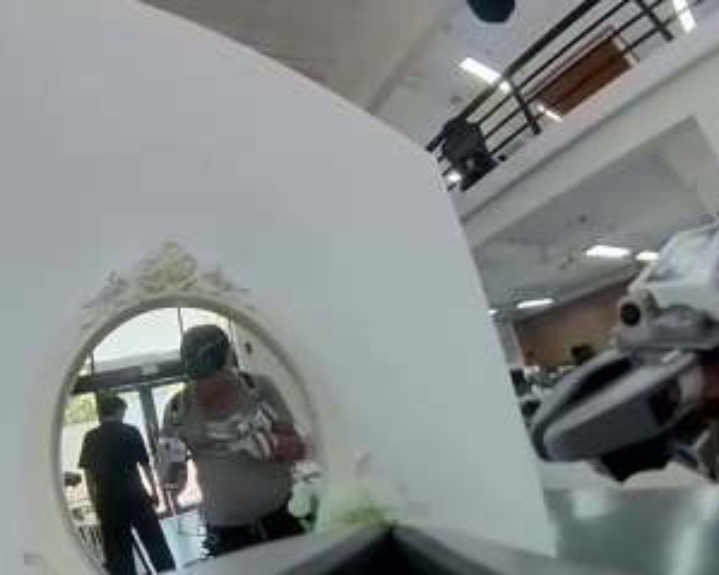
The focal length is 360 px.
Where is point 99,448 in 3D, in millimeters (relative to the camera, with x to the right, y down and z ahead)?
(-432, 248, 486)

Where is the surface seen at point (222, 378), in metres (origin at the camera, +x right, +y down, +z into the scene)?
(-0.258, 0.165, 0.639)

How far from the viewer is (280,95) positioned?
3.473ft

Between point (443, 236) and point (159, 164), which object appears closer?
point (159, 164)

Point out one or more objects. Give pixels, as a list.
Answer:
- mirror (179, 415)

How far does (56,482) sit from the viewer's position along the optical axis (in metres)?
0.414

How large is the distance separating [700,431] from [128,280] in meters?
0.759

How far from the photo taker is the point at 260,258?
2.569ft

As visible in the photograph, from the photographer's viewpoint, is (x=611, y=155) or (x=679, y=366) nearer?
(x=679, y=366)

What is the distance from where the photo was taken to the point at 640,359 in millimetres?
185

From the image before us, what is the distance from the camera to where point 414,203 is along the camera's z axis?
3.916ft

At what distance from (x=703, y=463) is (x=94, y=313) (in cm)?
76.8

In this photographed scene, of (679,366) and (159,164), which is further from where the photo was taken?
(159,164)

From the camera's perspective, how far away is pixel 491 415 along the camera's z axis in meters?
1.014

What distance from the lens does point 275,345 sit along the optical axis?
0.702m

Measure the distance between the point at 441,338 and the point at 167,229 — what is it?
745 mm

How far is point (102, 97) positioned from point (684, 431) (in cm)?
113.1

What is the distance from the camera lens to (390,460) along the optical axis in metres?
0.755
